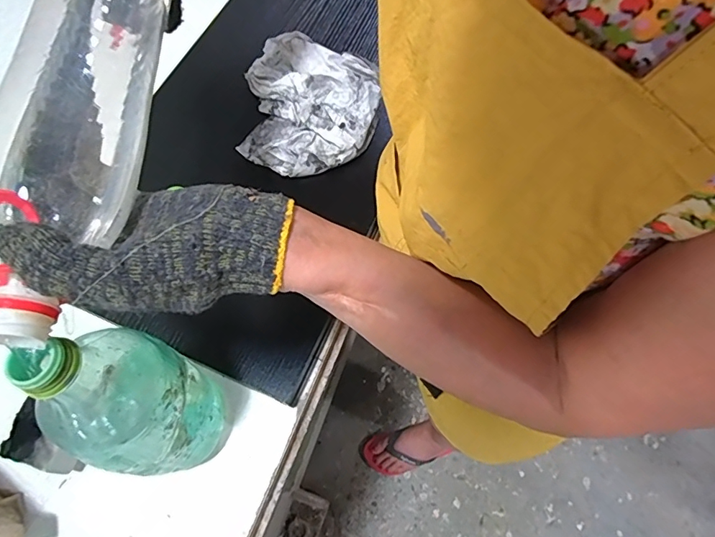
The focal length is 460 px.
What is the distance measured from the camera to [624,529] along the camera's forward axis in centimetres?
117.8

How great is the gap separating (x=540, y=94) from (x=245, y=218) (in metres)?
0.15

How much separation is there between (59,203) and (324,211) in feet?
0.80

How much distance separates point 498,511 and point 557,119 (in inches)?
49.88

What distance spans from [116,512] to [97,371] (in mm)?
182

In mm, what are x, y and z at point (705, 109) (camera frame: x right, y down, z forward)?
(87, -40, 116)

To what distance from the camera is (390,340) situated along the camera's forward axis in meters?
0.25

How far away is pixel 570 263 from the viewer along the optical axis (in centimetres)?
16.5

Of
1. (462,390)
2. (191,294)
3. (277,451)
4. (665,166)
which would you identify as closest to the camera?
(665,166)

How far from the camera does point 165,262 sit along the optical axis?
0.680 feet

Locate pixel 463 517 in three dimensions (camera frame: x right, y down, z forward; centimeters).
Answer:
(26.8, 62.8, 117.4)

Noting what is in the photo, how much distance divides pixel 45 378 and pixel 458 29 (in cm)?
24.0

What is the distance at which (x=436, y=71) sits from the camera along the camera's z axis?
0.521 ft

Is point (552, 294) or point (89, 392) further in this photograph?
point (89, 392)

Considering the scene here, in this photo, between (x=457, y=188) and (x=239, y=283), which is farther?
(x=239, y=283)

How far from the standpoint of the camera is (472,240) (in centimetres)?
19.2

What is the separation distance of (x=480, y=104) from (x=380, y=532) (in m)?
1.24

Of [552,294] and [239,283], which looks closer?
[552,294]

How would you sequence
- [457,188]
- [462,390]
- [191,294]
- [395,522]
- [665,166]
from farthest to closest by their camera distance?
[395,522] > [462,390] > [191,294] > [457,188] > [665,166]

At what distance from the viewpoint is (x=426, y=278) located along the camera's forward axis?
250 mm

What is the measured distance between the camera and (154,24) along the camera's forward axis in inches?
12.19

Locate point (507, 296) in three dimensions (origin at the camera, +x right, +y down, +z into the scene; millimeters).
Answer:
(66, 12, 204)

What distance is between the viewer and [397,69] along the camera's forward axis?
280 mm
